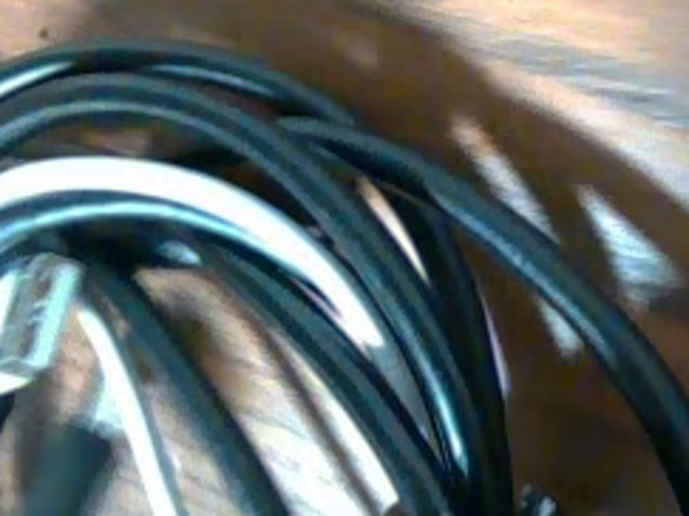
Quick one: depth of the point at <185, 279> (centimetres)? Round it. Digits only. 12
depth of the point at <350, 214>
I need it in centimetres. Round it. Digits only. 9
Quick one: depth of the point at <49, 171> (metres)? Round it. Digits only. 0.11
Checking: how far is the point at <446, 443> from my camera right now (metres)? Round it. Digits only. 0.09
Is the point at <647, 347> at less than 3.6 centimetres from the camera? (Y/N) N
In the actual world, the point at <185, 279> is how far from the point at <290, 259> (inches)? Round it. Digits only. 1
